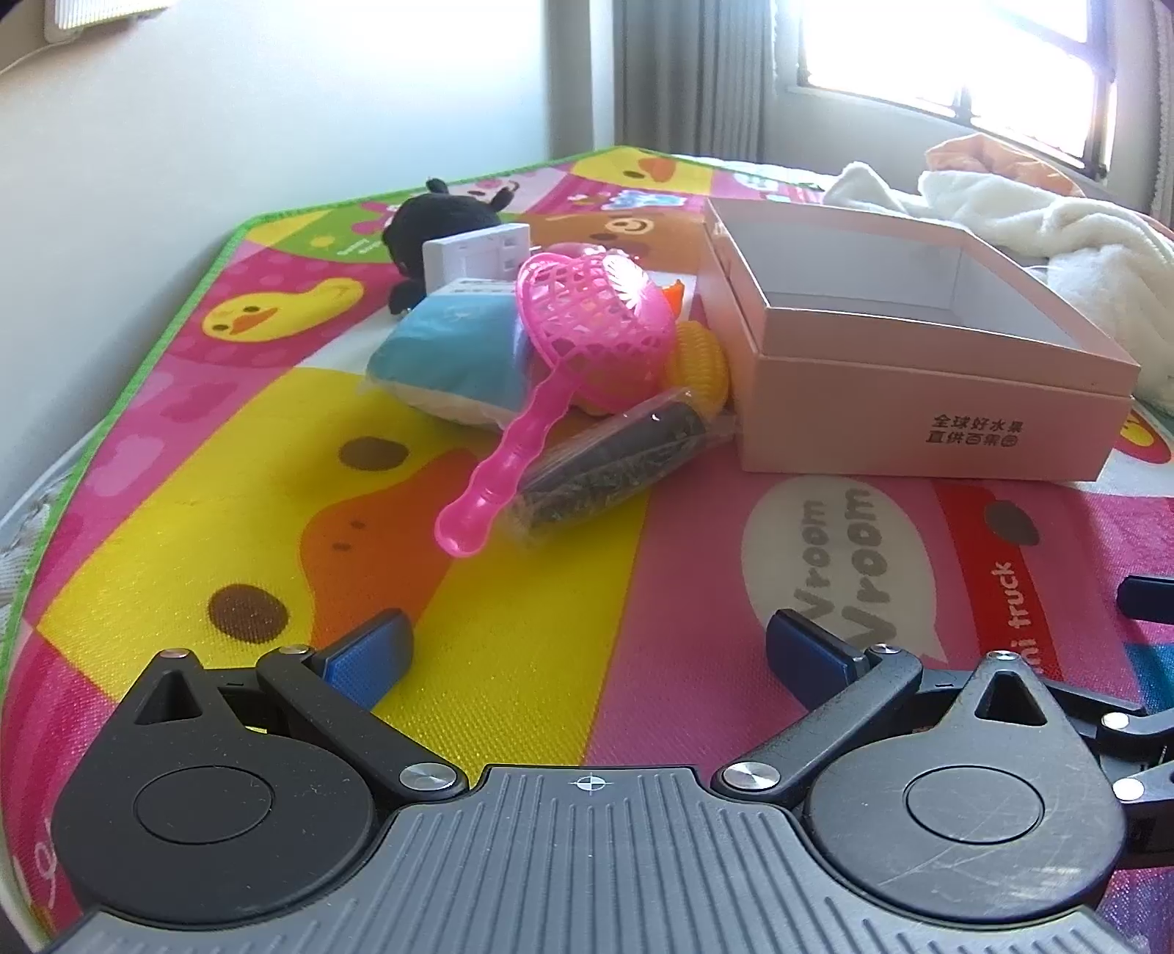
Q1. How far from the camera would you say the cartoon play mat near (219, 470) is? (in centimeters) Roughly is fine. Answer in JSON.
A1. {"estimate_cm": 20}

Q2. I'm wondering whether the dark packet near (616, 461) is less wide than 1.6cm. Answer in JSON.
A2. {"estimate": false}

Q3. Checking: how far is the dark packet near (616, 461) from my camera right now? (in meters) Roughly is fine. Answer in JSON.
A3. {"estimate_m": 0.18}

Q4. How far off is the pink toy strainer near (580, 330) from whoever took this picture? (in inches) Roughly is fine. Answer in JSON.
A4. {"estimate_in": 8}

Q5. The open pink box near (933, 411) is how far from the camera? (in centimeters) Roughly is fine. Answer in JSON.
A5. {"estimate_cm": 17}

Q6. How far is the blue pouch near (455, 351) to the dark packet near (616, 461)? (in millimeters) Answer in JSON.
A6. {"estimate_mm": 74}

